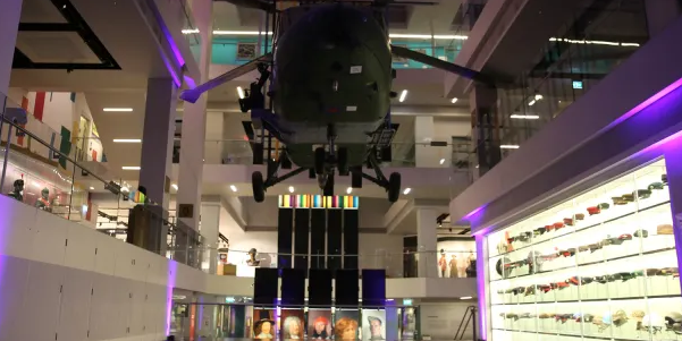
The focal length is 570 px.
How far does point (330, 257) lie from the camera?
19412 millimetres

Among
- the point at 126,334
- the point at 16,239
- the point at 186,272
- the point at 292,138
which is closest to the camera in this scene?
the point at 16,239

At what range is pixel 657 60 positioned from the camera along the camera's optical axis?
5.48 m

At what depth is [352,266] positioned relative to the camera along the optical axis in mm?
19426

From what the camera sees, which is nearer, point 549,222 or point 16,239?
point 16,239

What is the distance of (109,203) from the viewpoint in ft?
29.9

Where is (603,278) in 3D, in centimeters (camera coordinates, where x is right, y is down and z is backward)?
(384, 158, -848)

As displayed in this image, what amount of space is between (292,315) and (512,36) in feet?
30.8

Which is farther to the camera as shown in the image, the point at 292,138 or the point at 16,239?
the point at 292,138

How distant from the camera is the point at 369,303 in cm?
1587

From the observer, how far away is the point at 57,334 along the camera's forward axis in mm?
6468

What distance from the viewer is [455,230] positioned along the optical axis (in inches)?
1375

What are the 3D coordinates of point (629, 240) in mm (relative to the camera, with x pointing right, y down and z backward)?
(3866, 941, -7755)

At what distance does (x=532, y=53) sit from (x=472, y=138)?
3044 mm

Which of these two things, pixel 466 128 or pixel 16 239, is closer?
pixel 16 239

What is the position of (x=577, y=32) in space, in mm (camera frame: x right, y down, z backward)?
(3356, -1972, -8107)

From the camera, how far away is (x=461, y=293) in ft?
57.3

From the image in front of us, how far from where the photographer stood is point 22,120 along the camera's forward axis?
5.77 m

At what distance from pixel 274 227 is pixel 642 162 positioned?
78.4 feet

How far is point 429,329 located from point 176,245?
13.1 meters

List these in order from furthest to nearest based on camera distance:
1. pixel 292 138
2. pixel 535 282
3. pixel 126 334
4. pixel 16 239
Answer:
pixel 535 282 → pixel 126 334 → pixel 292 138 → pixel 16 239

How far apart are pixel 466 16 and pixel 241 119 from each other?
48.1 feet

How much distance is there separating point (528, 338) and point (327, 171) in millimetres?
6022
